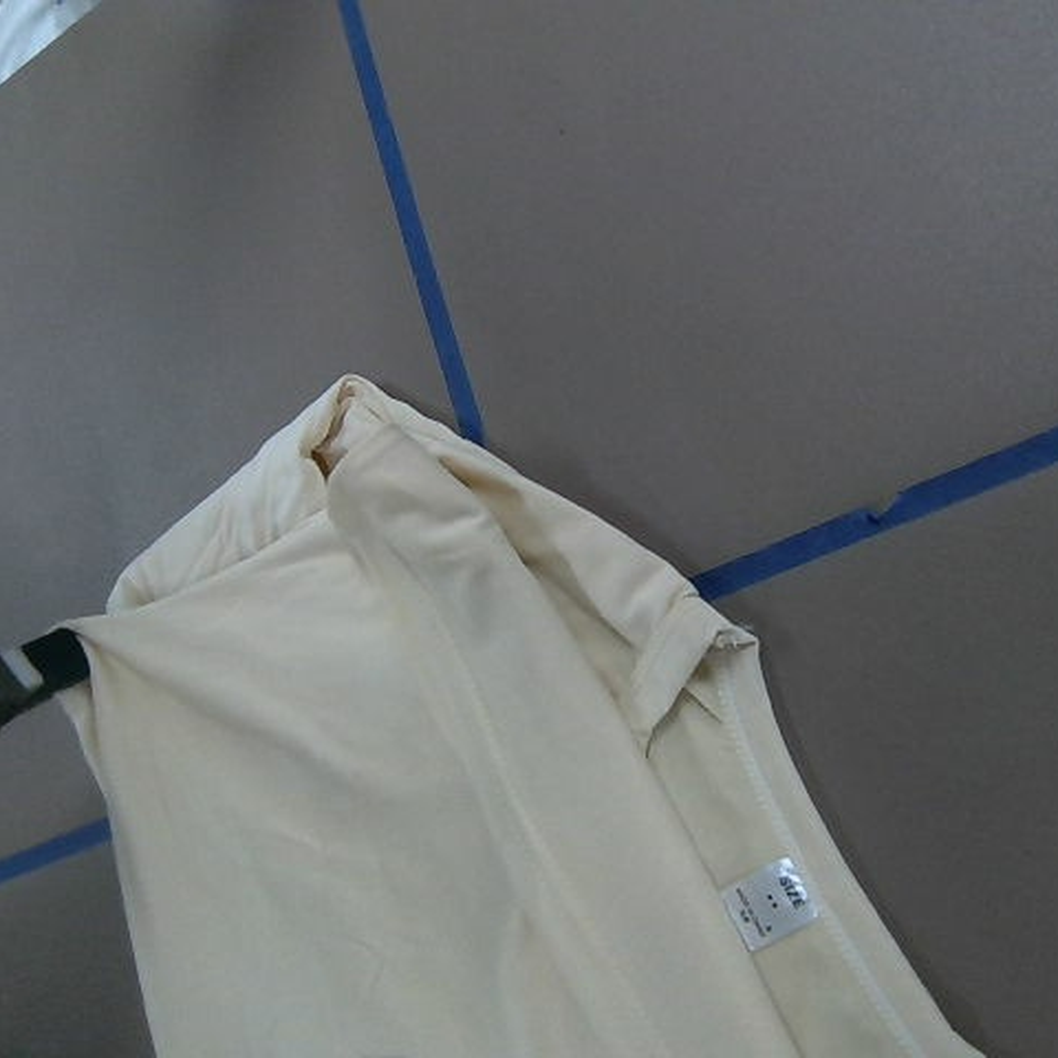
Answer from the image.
### What's the camera depth reading for the label? Round it.
The camera is 31 cm from the label.

### Exceeds 6.1 cm in width: the label? Answer yes or no.
No

